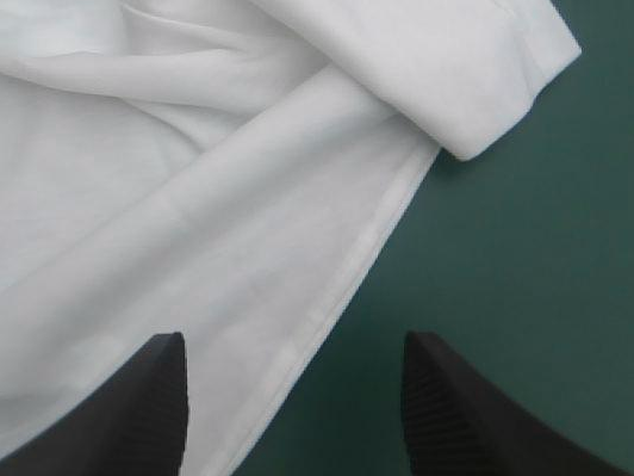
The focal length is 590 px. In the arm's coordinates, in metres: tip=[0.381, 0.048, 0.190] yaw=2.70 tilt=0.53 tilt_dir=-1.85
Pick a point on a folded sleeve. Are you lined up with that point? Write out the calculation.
Folded sleeve: at (474, 70)
Where the gripper would land: (311, 347)
Error right in the picture ≈ 0.059 m
Error up in the picture ≈ 0.101 m
Picture right, in the arm's axes = (cos(yaw), sin(yaw)) = (cos(2.70), sin(2.70)) = (-0.904, 0.427)
Picture up, in the arm's axes = (-sin(yaw), cos(yaw)) = (-0.427, -0.904)
Move = error right · picture right + error up · picture up = 0.059 · (-0.904, 0.427) + 0.101 · (-0.427, -0.904) = (-0.096, -0.066) m
Target = tip + move = (0.381, 0.048) + (-0.096, -0.066) = (0.285, -0.018) m
Distance to move = √((-0.096)² + (-0.066)²) = 0.116 m
Lined up (within 0.02 m)? 0.116 ≥ 0.02, so no
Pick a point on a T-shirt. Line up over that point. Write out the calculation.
T-shirt: at (142, 201)
Where the gripper would land: (311, 347)
Error right in the picture ≈ -0.069 m
Error up in the picture ≈ 0.057 m
Picture right, in the arm's axes = (cos(yaw), sin(yaw)) = (cos(2.70), sin(2.70)) = (-0.904, 0.427)
Picture up, in the arm's axes = (-sin(yaw), cos(yaw)) = (-0.427, -0.904)
Move = error right · picture right + error up · picture up = -0.069 · (-0.904, 0.427) + 0.057 · (-0.427, -0.904) = (0.038, -0.081) m
Target = tip + move = (0.381, 0.048) + (0.038, -0.081) = (0.419, -0.033) m
Distance to move = √(0.038² + (-0.081)²) = 0.089 m
Lined up already (within 0.02 m)? 0.089 ≥ 0.02, so no
